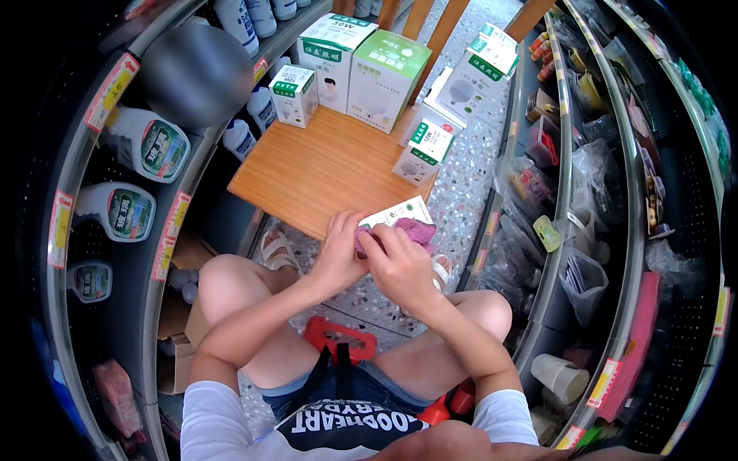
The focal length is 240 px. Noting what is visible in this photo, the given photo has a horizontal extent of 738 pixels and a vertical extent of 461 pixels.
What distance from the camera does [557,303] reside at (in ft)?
1.530

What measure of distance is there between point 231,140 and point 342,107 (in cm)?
31.6

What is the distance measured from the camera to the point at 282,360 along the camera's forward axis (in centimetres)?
38.8

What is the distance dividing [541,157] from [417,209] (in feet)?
2.797

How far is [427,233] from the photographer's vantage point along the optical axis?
359mm

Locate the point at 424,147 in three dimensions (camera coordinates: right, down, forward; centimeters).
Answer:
(6.7, -13.0, 33.3)

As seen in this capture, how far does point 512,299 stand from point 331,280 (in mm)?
659

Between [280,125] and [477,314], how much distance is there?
536mm

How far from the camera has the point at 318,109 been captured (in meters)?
0.430

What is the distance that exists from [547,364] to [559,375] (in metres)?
0.046

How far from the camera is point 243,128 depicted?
0.500 meters

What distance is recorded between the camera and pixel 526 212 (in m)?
0.812

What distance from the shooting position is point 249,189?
391mm

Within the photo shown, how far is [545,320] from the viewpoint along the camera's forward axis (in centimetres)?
45.3

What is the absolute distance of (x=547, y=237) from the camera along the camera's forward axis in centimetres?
52.6

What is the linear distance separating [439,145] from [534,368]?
0.570 metres

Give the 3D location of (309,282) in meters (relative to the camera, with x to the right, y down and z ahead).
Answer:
(-0.098, 0.068, 0.315)

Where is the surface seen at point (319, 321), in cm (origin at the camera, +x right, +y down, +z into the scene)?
(-20.6, 29.6, 74.7)
